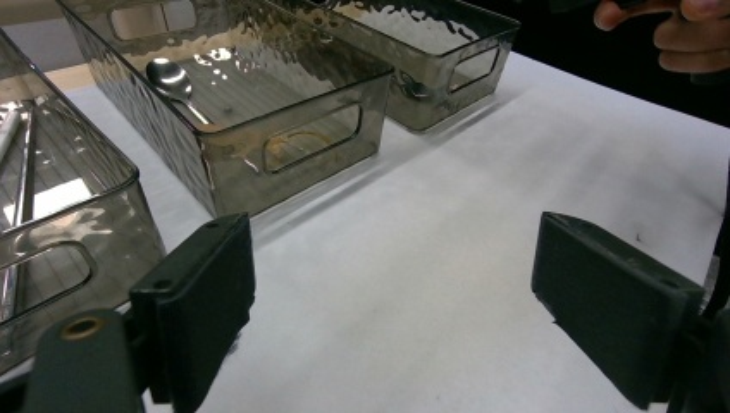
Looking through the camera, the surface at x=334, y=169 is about 29 centimeters away.
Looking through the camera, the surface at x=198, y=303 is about 7 centimeters away.
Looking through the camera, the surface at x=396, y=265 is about 24 centimeters away.
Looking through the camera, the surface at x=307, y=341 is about 20 centimeters away.
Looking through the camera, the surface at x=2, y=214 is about 24 centimeters away.
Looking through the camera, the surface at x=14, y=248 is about 15 centimeters away.
